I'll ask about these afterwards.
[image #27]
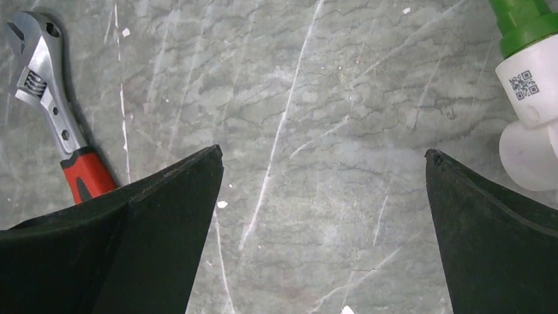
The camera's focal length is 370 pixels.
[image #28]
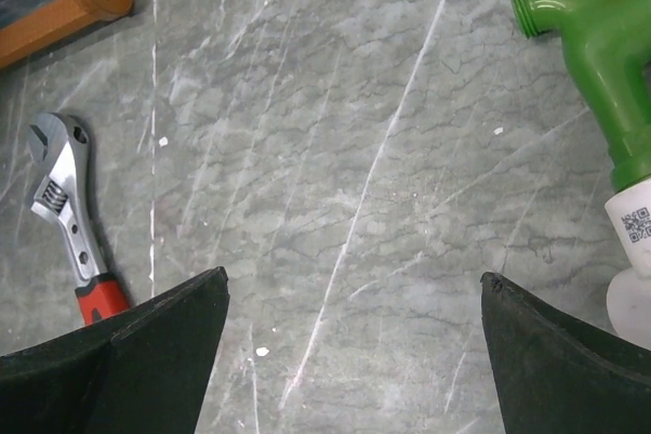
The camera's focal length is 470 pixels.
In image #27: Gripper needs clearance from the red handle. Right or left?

Right

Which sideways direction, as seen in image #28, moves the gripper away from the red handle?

Right

